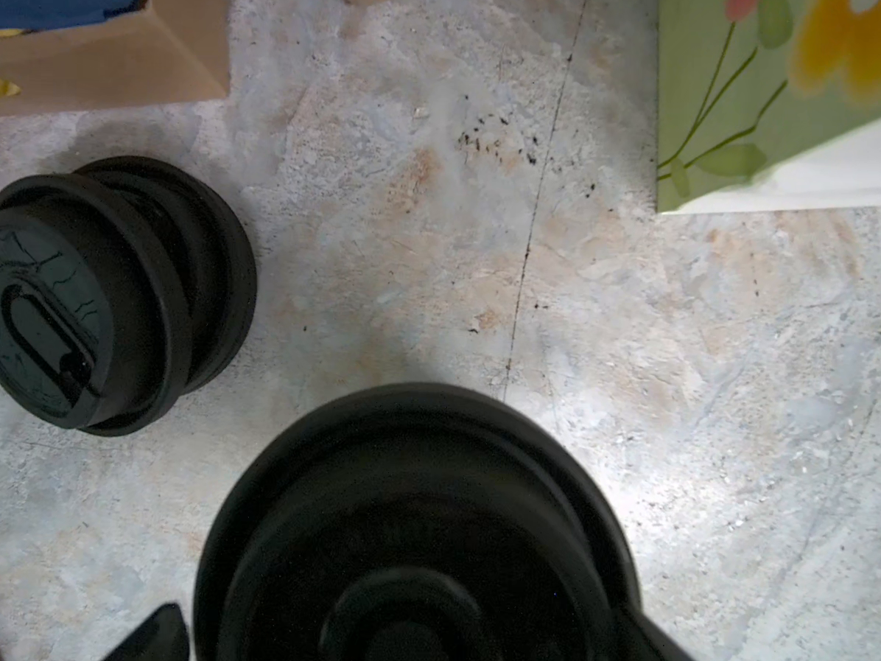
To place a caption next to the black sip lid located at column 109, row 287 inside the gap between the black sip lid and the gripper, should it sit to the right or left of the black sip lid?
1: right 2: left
1
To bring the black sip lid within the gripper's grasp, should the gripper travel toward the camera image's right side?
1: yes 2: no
2
